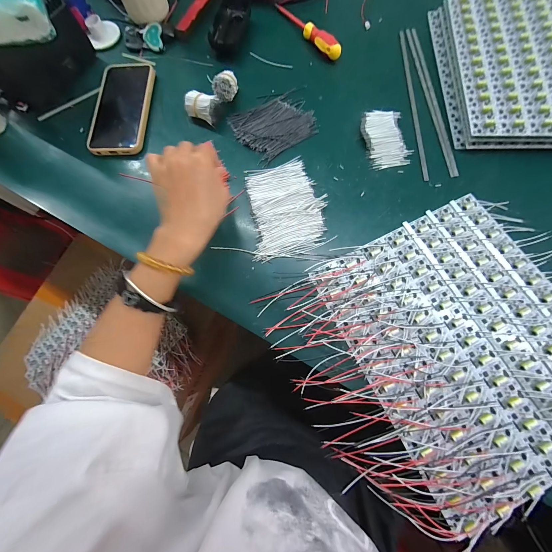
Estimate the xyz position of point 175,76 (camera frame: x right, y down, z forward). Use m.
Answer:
(-0.167, -0.333, 0.423)

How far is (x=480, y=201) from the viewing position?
332mm

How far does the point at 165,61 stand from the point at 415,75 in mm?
415

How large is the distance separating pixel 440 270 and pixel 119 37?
64.1 cm

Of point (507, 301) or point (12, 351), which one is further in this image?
point (12, 351)

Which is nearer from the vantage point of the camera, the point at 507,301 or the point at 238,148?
the point at 507,301

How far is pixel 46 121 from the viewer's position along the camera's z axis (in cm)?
40.3

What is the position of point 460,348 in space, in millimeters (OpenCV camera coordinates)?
(202, 80, 278)

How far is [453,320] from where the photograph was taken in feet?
0.940

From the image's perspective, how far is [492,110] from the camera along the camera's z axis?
345mm

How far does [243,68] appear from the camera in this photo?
425 mm

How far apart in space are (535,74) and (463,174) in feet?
0.603

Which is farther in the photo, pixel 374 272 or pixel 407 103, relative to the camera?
pixel 407 103

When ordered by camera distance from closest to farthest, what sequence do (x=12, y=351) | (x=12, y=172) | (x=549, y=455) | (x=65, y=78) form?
(x=549, y=455) < (x=12, y=172) < (x=65, y=78) < (x=12, y=351)

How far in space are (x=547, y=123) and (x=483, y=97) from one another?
0.085 metres

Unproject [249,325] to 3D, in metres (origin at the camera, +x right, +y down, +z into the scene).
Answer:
(-0.032, 0.059, 0.301)

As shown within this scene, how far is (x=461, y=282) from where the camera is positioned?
29.9cm

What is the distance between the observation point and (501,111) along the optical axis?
344 millimetres

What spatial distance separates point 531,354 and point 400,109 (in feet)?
1.201

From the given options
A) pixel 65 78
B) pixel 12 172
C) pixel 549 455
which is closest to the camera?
pixel 549 455

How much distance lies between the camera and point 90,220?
343 millimetres

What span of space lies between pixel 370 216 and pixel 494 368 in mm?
219

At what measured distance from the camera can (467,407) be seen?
26.1 centimetres
